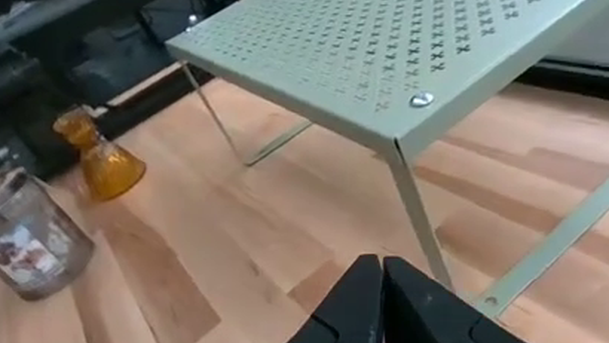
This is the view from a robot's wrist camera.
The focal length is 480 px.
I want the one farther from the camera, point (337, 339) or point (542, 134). Point (542, 134)
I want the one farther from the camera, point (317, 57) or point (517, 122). Point (517, 122)
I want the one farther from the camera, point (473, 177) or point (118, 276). Point (118, 276)
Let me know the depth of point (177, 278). 0.390 meters
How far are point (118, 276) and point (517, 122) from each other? 0.360 meters
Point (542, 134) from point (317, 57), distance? 0.196 meters
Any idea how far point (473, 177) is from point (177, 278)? 0.243 meters
